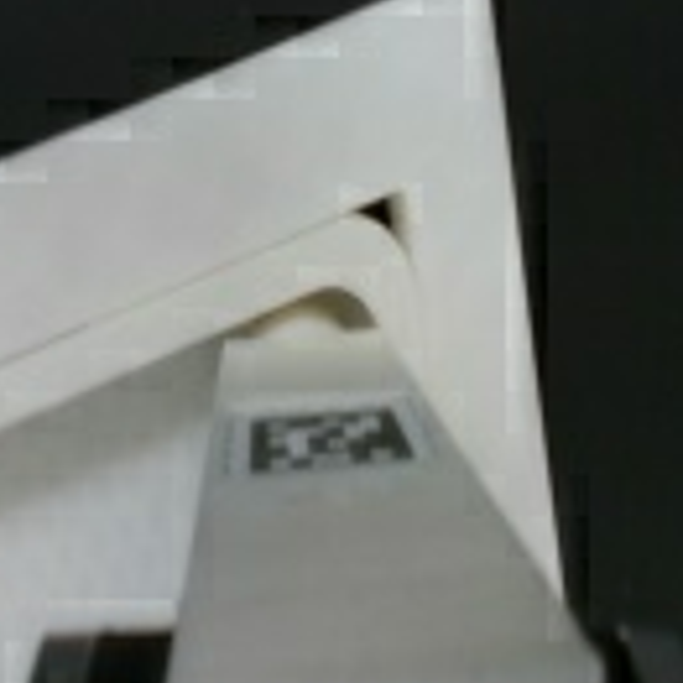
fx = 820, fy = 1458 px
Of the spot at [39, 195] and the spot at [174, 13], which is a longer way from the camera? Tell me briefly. The spot at [174, 13] is the more distant one.
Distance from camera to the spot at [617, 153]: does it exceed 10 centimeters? yes
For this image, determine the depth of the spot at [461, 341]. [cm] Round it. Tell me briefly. It's about 16 centimeters away.
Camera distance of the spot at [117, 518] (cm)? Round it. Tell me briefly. Estimated at 18 centimeters.
